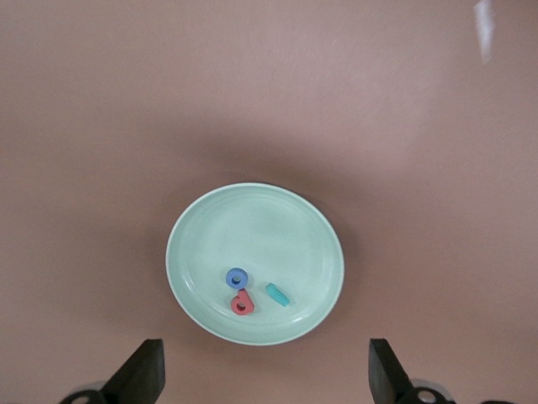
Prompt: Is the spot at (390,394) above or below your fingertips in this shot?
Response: The spot at (390,394) appears below the fingertips in the shot.

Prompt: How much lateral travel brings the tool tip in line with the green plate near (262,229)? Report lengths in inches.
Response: It comes to 0.8 inches to the left.

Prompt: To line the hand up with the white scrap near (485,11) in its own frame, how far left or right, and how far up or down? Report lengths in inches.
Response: Move the gripper 7.6 inches to the right and 9.4 inches up.

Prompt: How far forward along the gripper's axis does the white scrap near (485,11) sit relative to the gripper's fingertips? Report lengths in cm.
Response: About 18.1 centimetres, forward only.

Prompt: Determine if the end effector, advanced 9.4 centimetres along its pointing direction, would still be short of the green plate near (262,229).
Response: Yes

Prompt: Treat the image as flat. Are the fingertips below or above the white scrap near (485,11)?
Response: In the image, the fingertips are below the white scrap near (485,11).

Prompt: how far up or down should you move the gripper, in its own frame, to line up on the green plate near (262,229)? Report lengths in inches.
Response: The gripper should go 1.0 inches up.

